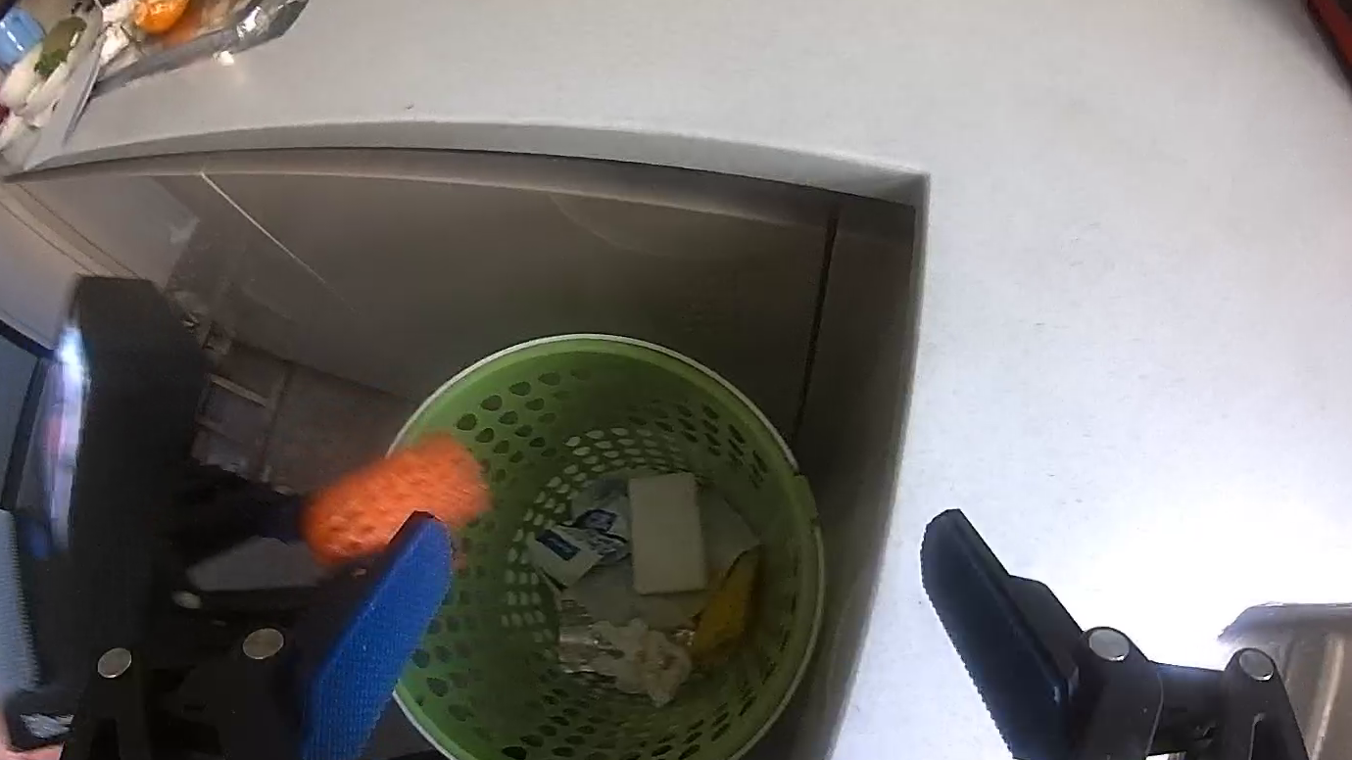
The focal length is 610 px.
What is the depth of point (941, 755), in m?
0.117
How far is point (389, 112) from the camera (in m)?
0.229
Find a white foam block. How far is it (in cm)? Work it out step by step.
Position in the image: (666, 518)
Edge pixels: (662, 476), (671, 591)
Size in the image = √((671 - 662)² + (591 - 476)²) = 115 px
Real size ≈ 9.9 cm
Distance = focal length · real size / size in the image = 610 · 9.9 / 115 = 52.5 cm
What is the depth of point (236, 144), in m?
0.268
